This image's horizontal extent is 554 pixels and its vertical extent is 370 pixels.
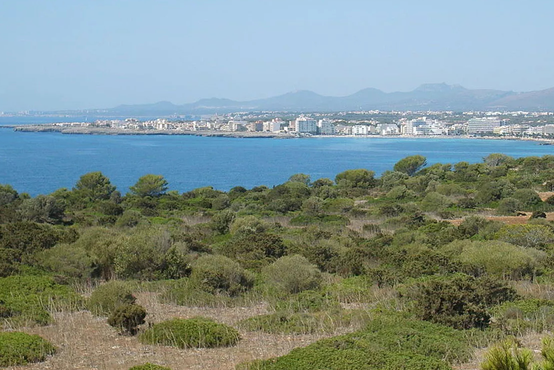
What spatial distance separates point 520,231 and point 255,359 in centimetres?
1328

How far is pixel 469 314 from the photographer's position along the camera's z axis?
9.66 metres

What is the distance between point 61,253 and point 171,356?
6.92 metres

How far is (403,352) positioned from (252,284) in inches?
222

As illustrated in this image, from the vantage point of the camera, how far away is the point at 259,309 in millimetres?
11412

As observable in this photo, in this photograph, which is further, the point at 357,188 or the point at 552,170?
the point at 552,170

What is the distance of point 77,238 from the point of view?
17.6 m

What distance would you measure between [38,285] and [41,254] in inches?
116

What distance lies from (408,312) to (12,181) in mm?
53038

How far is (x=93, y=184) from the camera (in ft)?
121

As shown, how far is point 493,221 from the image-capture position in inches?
892

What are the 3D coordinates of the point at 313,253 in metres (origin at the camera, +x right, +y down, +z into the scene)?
(0.86, 1.59, 15.83)

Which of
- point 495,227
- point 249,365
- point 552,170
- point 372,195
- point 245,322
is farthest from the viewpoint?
point 552,170

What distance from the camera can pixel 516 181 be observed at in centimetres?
3851

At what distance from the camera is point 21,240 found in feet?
54.1

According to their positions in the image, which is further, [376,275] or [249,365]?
[376,275]

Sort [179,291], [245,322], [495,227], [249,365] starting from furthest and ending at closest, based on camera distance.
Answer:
[495,227], [179,291], [245,322], [249,365]

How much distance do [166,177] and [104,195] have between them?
29.2 m

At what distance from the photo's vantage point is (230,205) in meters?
32.4

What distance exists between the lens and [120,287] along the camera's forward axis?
1143cm

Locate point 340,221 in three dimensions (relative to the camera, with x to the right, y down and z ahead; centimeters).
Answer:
(244, 138, 2578)

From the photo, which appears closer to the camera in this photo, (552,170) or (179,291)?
(179,291)

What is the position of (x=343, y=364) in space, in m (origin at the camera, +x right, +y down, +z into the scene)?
(0.73, 1.98, 7.51)
